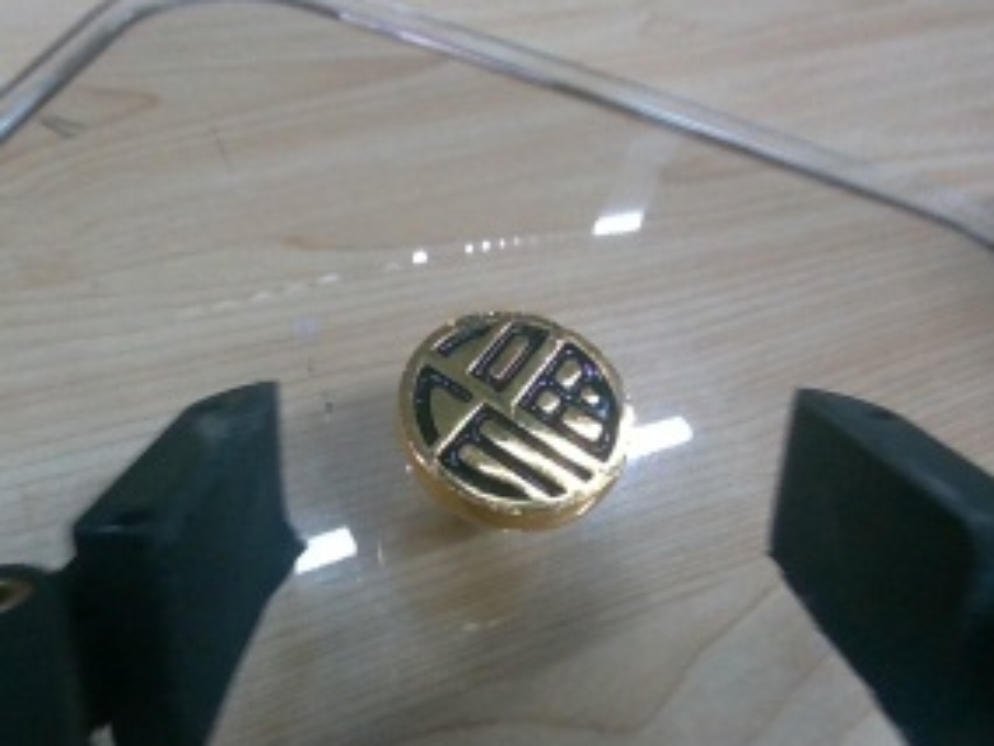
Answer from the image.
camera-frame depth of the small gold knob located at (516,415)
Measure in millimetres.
104 mm

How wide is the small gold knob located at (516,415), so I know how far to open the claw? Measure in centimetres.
3.2 cm

